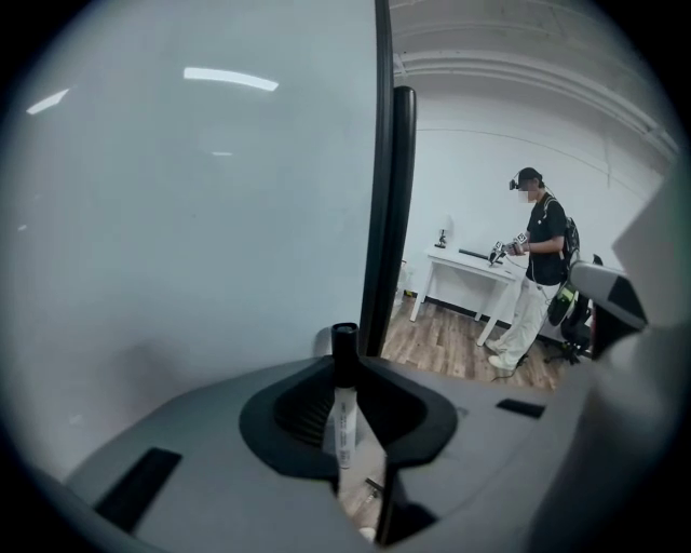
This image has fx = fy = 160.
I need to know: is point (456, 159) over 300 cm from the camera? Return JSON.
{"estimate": false}
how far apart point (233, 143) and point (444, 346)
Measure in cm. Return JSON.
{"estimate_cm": 178}
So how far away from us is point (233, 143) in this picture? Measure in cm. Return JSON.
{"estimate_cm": 4}
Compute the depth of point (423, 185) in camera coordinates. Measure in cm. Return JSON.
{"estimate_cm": 173}
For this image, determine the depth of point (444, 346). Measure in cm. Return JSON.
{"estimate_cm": 134}
